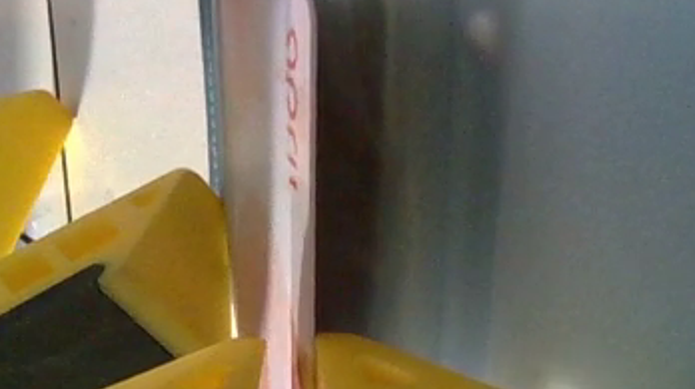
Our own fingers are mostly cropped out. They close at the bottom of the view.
Depth aside, aligning with the card holder near 592,198 needs a move of 3 cm to the right and 2 cm up.
